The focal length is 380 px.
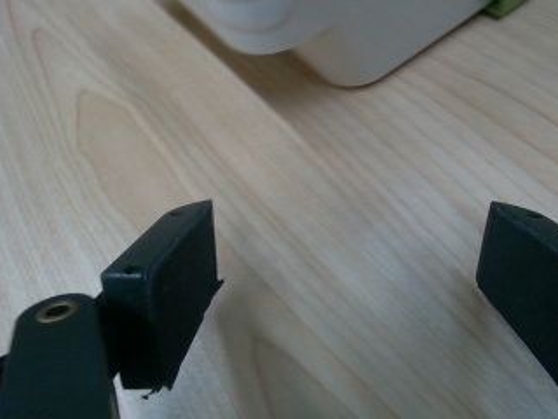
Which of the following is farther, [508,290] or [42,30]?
[42,30]

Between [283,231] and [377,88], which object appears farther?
[377,88]

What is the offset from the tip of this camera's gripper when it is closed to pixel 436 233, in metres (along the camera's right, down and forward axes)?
(0.030, 0.001, 0.001)

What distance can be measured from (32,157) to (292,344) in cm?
12.0

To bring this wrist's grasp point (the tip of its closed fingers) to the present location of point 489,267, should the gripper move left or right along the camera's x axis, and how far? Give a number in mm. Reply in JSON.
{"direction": "right", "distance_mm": 33}

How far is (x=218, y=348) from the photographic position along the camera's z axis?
103 mm

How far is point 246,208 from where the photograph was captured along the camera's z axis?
125mm

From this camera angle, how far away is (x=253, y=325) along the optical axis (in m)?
0.105

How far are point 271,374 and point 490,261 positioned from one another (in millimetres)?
61

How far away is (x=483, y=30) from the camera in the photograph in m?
0.159

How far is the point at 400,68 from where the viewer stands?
0.497 feet

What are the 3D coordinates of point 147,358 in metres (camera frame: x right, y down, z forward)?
(-0.022, 0.026, 0.067)

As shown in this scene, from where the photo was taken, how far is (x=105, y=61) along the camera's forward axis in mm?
174

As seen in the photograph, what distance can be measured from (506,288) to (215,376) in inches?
2.90

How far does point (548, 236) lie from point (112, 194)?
0.127m

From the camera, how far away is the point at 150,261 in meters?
0.068

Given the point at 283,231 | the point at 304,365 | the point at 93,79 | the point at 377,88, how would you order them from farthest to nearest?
the point at 93,79 → the point at 377,88 → the point at 283,231 → the point at 304,365

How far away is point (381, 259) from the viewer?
0.110 meters

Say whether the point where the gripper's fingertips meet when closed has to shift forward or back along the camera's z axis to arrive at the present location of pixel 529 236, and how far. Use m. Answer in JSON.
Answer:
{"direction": "back", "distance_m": 0.040}

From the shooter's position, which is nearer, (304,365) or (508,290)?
(508,290)

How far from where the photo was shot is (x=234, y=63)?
6.45 inches

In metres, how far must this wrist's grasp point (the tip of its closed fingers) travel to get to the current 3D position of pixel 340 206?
0.012

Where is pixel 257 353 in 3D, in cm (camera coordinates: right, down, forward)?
(-0.6, 3.8, 10.1)

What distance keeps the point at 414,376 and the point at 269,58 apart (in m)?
0.134

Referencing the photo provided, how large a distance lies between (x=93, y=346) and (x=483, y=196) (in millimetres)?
113

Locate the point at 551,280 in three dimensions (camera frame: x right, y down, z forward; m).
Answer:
(0.050, 0.013, 0.065)

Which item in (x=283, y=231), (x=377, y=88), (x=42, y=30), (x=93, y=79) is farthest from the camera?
(x=42, y=30)
